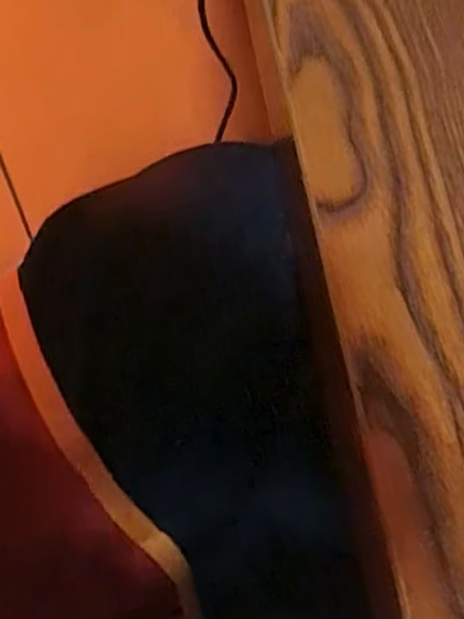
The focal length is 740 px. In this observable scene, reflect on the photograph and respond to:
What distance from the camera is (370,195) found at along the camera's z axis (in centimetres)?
23.1

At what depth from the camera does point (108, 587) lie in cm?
31.6

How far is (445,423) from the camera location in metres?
0.20

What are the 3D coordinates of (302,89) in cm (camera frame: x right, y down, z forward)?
(2.4, -7.6, 25.2)

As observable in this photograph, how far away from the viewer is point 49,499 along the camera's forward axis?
297mm

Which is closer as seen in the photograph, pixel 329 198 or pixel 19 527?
pixel 329 198

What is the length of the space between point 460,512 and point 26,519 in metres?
0.18

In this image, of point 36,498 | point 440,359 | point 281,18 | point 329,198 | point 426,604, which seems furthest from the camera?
point 36,498

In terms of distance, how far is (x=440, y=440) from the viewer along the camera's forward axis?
0.20 meters

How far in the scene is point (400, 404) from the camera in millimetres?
199

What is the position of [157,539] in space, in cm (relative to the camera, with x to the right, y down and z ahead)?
(-3.1, 9.5, 31.6)

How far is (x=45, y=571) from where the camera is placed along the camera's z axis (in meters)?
0.31

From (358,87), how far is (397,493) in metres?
0.14

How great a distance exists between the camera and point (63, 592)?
0.31 meters

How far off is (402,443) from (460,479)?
16 mm

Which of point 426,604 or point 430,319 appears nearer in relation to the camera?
point 426,604

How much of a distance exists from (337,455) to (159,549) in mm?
84

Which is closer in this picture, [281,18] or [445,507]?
[445,507]

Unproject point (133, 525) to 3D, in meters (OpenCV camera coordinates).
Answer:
(-0.041, 0.088, 0.311)

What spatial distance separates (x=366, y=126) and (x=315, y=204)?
35 millimetres

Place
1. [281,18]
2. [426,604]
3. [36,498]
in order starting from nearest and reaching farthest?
[426,604] < [281,18] < [36,498]

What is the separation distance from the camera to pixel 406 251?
0.724 feet
